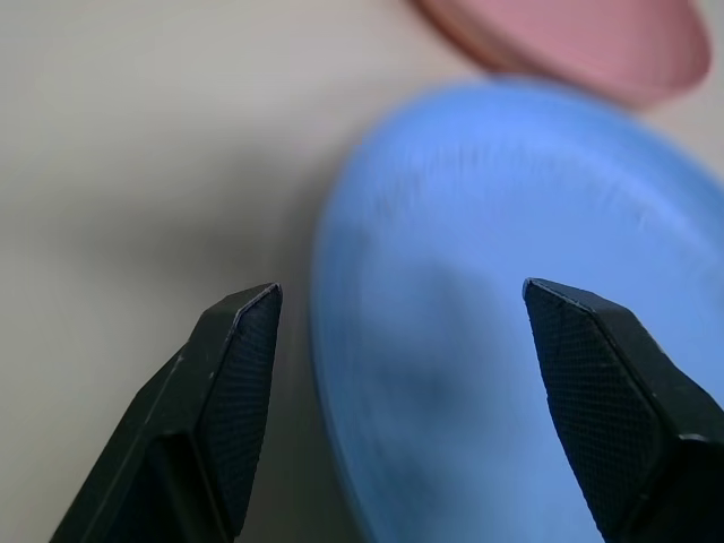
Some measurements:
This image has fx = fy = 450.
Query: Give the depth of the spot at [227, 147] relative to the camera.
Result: 14.2 centimetres
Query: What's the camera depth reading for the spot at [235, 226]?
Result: 12.8 centimetres
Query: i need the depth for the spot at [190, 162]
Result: 13.6 centimetres
